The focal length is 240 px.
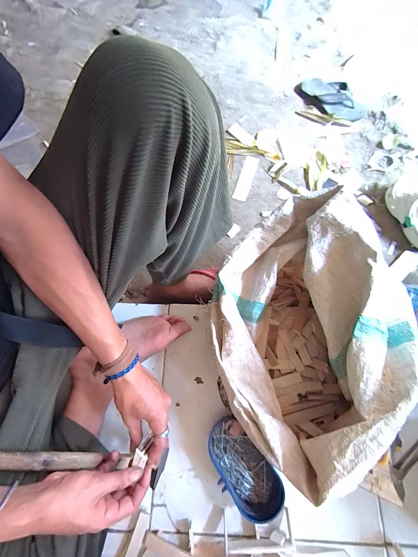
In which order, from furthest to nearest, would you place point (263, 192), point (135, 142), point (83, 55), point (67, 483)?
1. point (83, 55)
2. point (263, 192)
3. point (67, 483)
4. point (135, 142)

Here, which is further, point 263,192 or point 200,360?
point 263,192

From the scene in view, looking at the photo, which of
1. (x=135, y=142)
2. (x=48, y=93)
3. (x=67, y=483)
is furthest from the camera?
(x=48, y=93)

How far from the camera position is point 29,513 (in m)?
0.27

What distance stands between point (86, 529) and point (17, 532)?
0.07 m

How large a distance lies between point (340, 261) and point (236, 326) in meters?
0.20

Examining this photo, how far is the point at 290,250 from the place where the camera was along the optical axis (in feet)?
1.42

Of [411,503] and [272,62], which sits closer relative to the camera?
[411,503]

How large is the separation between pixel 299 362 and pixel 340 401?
9.3 centimetres

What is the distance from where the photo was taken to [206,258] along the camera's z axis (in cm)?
70.2

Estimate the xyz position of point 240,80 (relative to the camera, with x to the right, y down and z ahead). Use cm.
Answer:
(12.2, -75.5, 92.7)

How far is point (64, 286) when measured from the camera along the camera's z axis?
11.32 inches

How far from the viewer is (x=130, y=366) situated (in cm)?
35.3

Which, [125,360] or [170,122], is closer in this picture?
[170,122]

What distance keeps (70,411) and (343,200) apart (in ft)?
1.94

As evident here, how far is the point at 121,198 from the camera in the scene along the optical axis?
241mm

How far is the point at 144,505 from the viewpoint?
0.43 metres

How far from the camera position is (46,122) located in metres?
0.93

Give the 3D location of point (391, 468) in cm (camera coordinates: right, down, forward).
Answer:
(31.2, 32.5, 41.6)

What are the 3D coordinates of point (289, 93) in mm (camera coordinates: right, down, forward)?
(311, -717, 940)

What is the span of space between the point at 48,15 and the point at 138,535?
1802mm

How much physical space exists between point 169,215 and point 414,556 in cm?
66.5

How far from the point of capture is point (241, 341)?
407mm
